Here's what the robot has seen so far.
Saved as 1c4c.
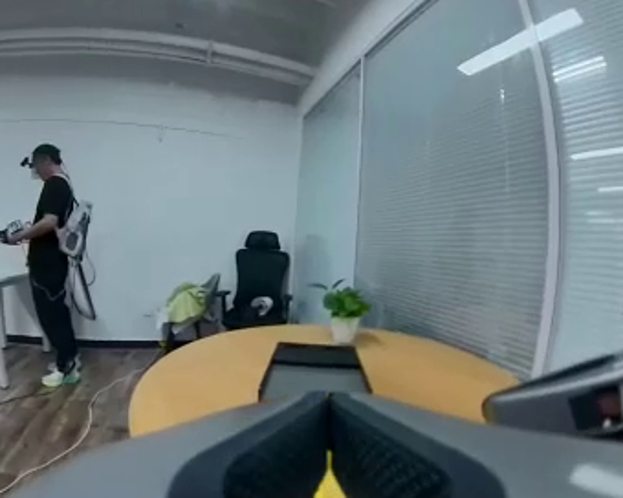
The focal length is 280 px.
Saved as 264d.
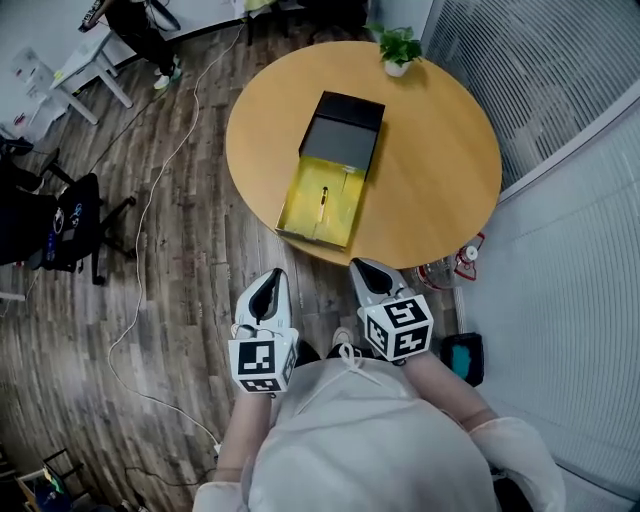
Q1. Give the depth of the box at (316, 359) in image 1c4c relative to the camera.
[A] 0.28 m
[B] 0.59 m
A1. B

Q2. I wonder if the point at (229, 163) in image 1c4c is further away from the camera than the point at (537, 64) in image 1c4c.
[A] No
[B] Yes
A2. B

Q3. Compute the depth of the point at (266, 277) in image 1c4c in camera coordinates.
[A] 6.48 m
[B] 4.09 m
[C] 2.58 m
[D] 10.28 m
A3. C

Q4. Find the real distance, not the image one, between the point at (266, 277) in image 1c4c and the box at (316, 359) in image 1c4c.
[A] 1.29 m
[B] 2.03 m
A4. B

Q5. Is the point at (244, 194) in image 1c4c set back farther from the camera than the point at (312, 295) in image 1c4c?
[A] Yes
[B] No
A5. A

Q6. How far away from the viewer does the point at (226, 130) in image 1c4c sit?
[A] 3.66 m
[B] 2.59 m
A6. B

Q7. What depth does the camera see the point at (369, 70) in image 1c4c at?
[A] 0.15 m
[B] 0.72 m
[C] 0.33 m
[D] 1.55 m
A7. D

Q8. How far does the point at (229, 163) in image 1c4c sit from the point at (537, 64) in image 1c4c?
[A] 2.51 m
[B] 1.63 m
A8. A

